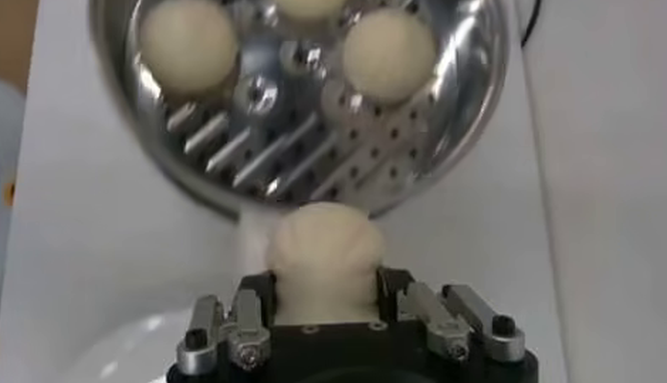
Query: Where in the image do you see a perforated tray, and how far from the camera (in cm)? Answer "can't see it" if you can't see it.
Result: (273,139), 37.7 cm
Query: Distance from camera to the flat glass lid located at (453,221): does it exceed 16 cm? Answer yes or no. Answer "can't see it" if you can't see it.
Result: can't see it
Query: Please compute the straight-line distance between the steamer located at (200,183) and the spot at (413,202). Answer "can't see it" if you can't see it.
Result: 30.0 cm
